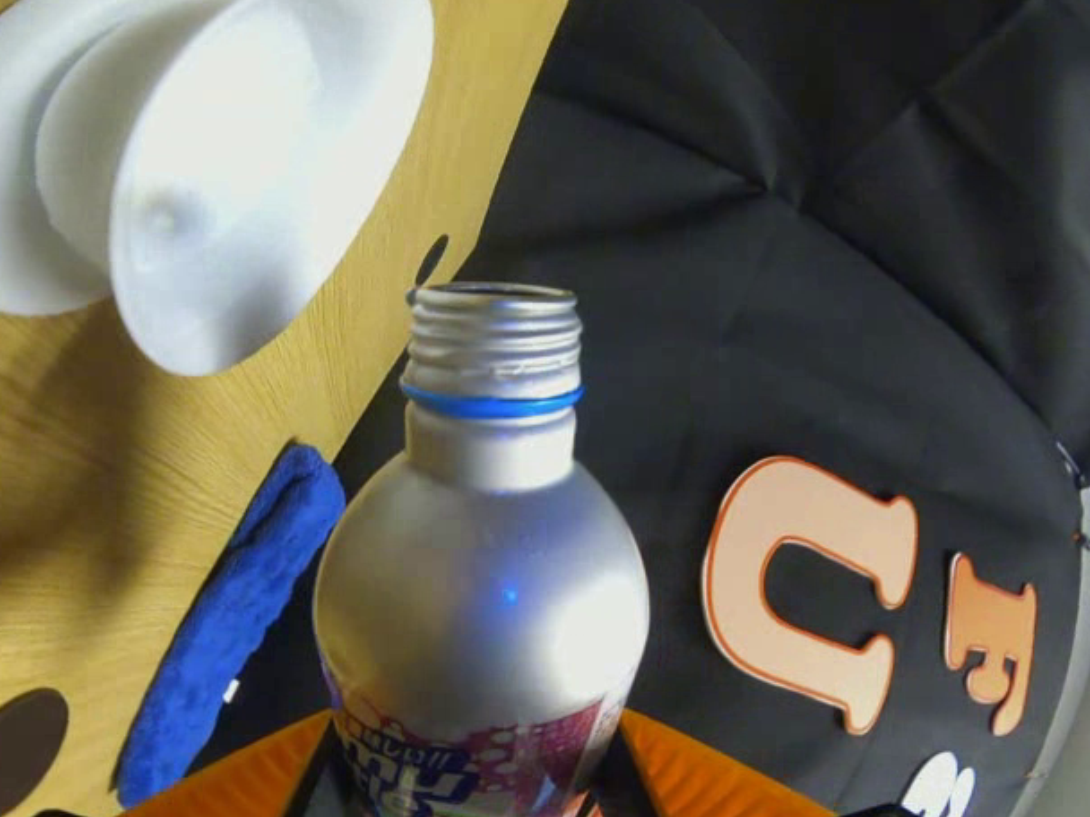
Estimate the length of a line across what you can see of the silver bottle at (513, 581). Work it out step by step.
Physical span ≈ 5.6 cm
Edges: (316, 622), (639, 556)
Span in the image = √((639 - 316)² + (622 - 556)²) = 330 px
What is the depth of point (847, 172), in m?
0.45
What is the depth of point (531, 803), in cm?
9.7
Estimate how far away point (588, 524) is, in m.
0.09
